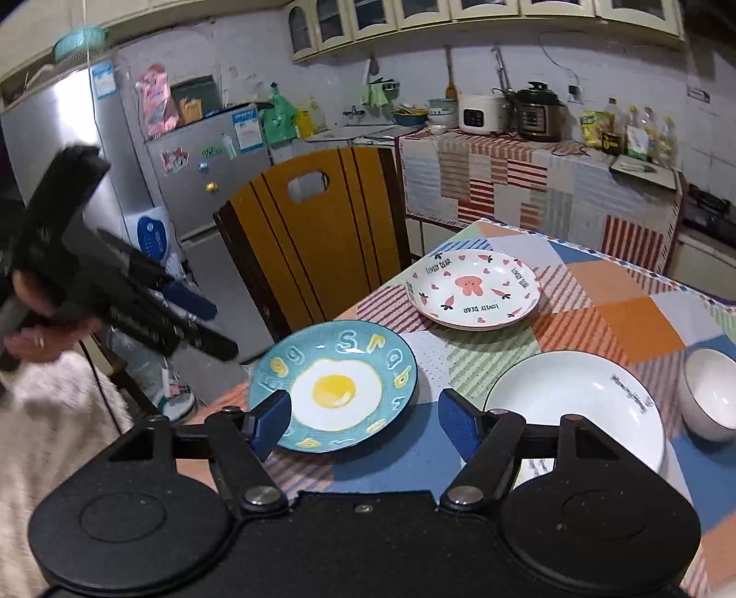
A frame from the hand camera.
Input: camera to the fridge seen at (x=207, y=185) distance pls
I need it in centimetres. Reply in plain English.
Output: Looking through the camera, the fridge seen at (x=207, y=185) is about 107.8 cm away.
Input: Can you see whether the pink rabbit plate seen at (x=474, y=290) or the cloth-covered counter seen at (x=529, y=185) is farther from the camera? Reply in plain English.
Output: For the pink rabbit plate seen at (x=474, y=290) versus the cloth-covered counter seen at (x=529, y=185), the deeper object is the cloth-covered counter.
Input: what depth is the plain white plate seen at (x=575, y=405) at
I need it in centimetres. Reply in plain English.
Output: From where the picture was taken, the plain white plate seen at (x=575, y=405) is about 29.6 cm away.
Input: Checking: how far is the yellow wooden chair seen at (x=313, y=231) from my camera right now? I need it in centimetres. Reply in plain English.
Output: The yellow wooden chair seen at (x=313, y=231) is at a depth of 66.1 cm.
